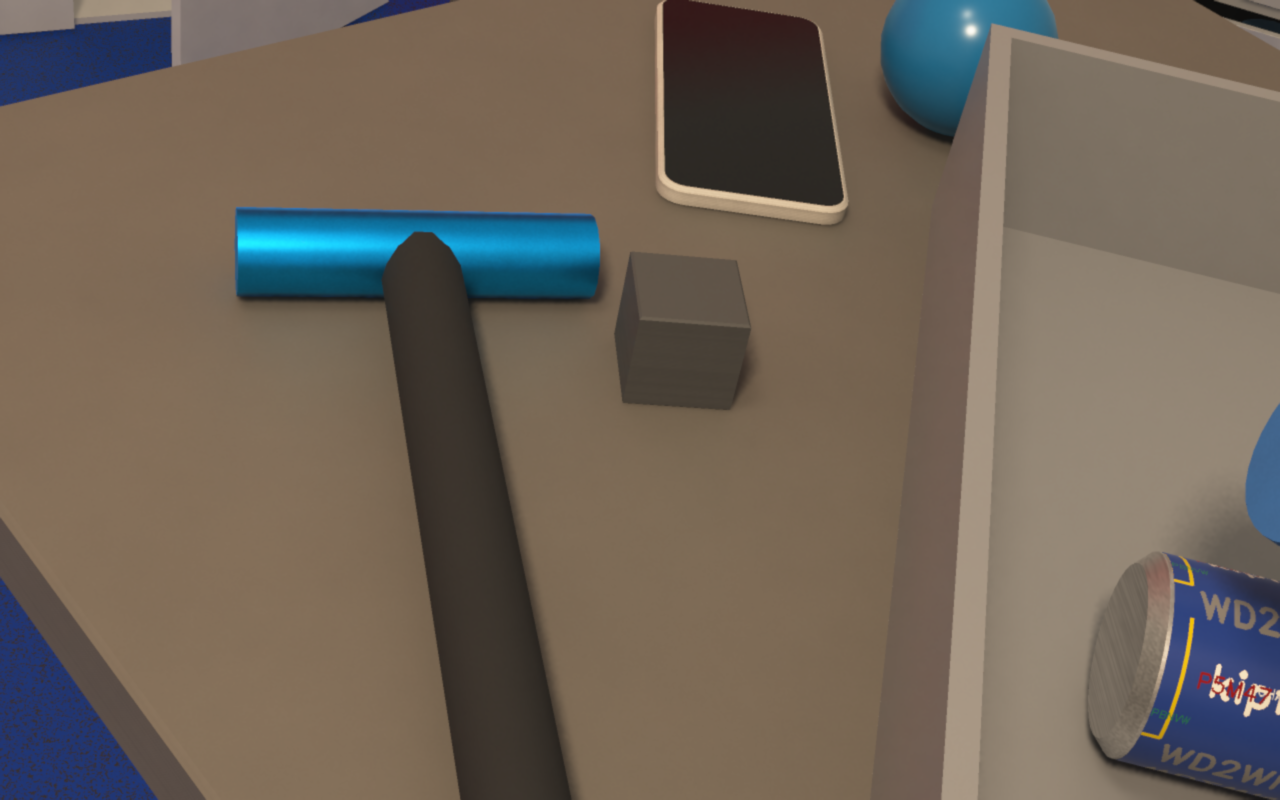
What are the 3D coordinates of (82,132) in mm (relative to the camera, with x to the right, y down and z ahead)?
(-187, -90, 591)

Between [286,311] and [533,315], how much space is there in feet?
0.25

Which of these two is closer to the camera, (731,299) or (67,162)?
(731,299)

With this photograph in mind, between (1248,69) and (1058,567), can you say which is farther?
(1248,69)

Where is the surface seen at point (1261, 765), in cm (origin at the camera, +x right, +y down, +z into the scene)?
(14.8, 8.7, 42.1)

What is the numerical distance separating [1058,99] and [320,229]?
25.4cm

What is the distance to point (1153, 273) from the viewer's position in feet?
2.06

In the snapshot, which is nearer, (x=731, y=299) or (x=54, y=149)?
(x=731, y=299)

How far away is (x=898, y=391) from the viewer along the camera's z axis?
1.828 feet

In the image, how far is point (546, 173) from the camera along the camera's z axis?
0.62m

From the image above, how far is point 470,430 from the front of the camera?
472 mm

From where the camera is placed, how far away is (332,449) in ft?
1.62

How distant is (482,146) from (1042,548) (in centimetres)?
24.7

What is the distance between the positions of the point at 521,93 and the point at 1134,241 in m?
0.23

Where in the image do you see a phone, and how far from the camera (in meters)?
(745, 114), 0.656 meters

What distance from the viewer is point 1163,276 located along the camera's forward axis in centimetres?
62.8

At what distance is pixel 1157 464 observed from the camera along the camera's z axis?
54.6 centimetres

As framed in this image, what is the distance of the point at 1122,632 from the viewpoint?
442 mm
